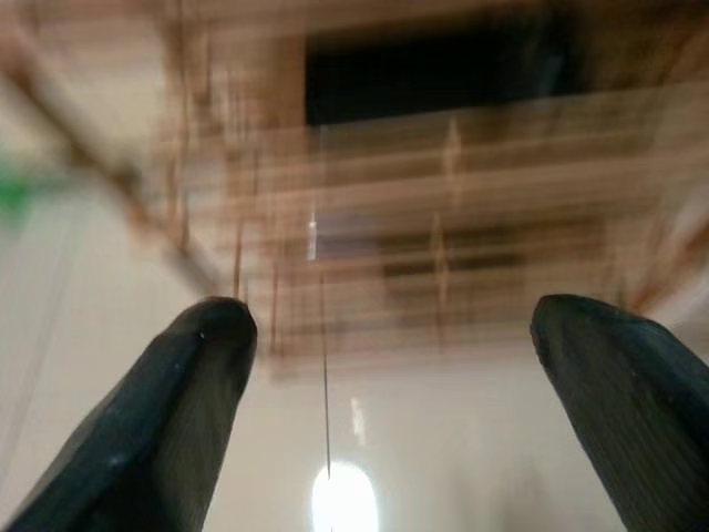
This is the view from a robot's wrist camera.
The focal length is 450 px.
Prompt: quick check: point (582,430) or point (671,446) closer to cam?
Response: Point (671,446), it seems.

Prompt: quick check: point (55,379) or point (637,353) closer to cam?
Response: Point (637,353), it seems.

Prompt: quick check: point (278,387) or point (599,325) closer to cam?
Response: Point (599,325), it seems.

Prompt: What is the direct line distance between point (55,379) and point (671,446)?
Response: Looks like 100.1 cm.

